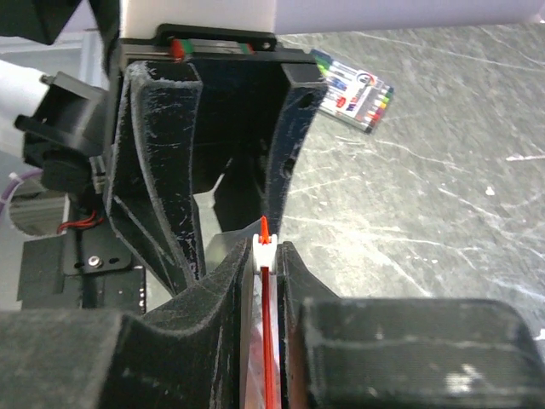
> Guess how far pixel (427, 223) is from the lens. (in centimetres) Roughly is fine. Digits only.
45
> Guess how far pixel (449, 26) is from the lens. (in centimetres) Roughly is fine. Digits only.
63
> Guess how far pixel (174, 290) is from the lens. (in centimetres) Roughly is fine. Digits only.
18
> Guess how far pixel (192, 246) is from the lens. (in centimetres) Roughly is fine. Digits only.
16
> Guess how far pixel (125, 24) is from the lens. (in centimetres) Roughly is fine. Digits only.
13
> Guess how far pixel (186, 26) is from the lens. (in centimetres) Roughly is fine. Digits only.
13
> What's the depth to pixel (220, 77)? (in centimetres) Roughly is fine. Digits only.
14
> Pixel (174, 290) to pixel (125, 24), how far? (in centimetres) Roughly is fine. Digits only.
12
